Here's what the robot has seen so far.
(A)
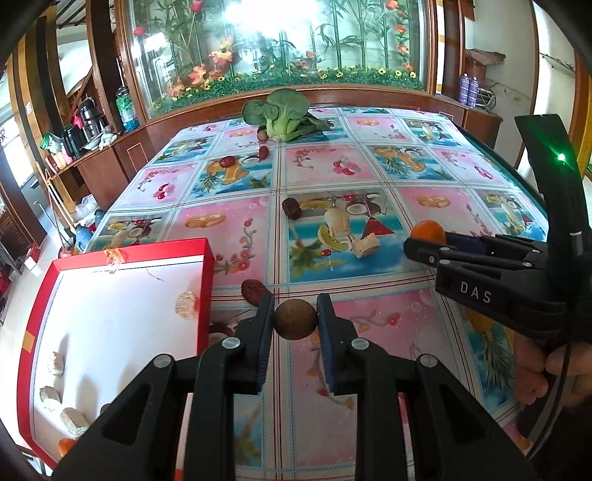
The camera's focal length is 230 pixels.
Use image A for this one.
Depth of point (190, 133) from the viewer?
~0.511 metres
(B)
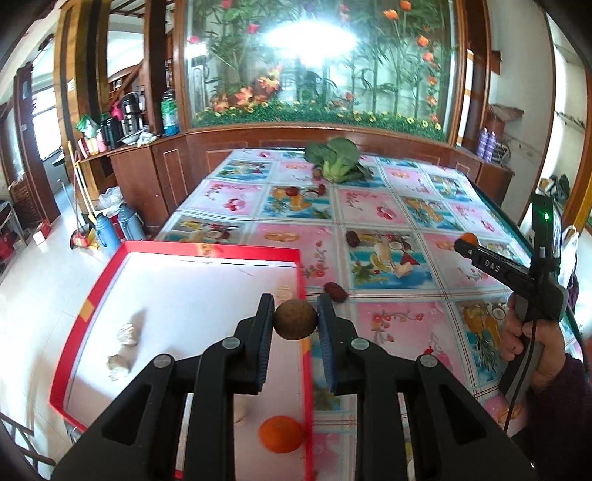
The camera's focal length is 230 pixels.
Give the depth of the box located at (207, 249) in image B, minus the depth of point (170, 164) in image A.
-0.114 metres
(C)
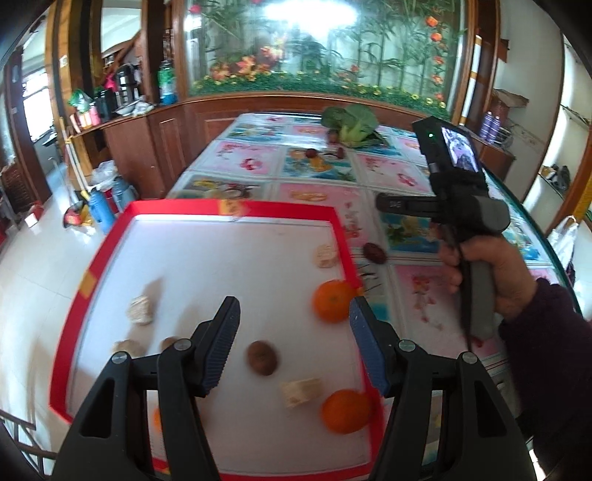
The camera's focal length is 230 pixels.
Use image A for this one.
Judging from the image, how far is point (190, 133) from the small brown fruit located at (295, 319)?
~0.590 metres
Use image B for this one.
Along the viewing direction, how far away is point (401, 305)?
~0.250 metres
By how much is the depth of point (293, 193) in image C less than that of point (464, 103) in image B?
0.706 metres
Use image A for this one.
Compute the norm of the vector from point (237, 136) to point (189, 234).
~0.305 metres
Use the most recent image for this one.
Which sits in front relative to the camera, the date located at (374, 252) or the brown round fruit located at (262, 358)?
The brown round fruit
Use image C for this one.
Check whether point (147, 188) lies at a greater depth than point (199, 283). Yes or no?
Yes
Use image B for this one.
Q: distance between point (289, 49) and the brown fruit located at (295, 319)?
~1.447 metres
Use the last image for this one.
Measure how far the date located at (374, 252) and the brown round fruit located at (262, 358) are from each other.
~0.161 metres
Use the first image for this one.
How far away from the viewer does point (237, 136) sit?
~0.452 metres
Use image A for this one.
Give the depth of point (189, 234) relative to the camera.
~0.247 metres
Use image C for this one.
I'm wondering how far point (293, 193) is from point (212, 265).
~0.166 metres
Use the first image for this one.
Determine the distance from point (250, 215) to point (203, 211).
~0.068 metres
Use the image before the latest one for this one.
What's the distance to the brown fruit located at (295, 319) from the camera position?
~0.107 metres
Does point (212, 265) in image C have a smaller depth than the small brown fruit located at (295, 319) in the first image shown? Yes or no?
No
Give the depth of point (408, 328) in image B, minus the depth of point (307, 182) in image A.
-0.071 metres
